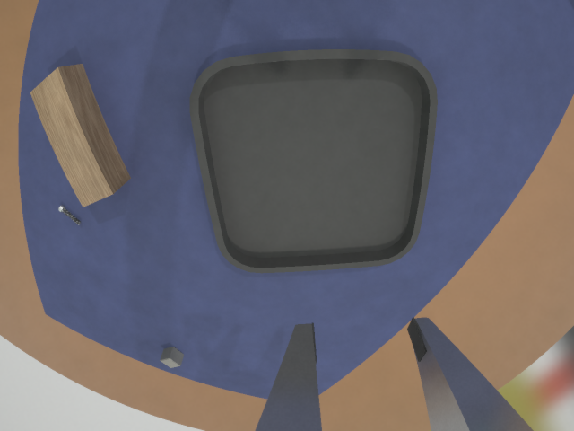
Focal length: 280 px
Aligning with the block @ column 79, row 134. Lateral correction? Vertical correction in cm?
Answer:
22.1 cm left, 6.1 cm up
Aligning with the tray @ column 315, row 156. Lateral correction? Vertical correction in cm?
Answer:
0.8 cm left, 1.8 cm up
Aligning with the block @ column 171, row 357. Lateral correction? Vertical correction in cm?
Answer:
22.3 cm left, 30.5 cm down
